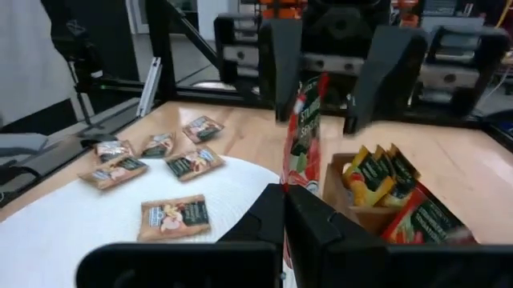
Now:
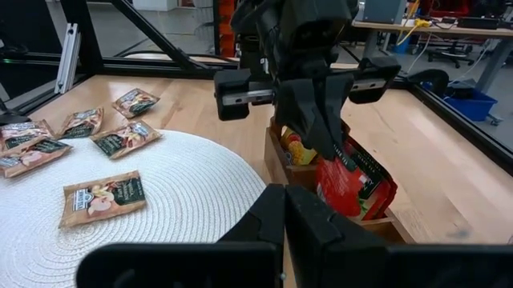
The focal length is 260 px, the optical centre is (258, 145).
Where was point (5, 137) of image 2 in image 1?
[99, 153]
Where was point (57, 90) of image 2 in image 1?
[138, 114]
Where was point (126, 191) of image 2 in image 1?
[192, 213]
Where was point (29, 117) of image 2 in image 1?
[116, 136]
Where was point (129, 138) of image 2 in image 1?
[196, 163]
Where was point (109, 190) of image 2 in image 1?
[178, 211]
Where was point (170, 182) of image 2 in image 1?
[232, 209]
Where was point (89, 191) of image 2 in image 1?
[162, 209]
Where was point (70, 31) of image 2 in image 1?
[155, 64]
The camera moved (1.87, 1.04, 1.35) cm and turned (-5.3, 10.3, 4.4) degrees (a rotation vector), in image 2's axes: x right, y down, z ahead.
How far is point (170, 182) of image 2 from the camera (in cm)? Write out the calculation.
Same point in image 1: (232, 209)
Lens distortion: small
Corrected for the turn = (232, 209) rotated by (5.3, -10.3, -4.4) degrees = (189, 189)
Parallax in x = 189 - 170 = 19 px
Pixels from centre = 189 - 258 = -69 px
Depth = (focal length × move right - pixels from centre × move ahead) / parallax = (260 × 1.87 - (-69) × 1.35) / 19 = (486.2 - (-93.15)) / 19 = 579.35 / 19 = 30.5 cm
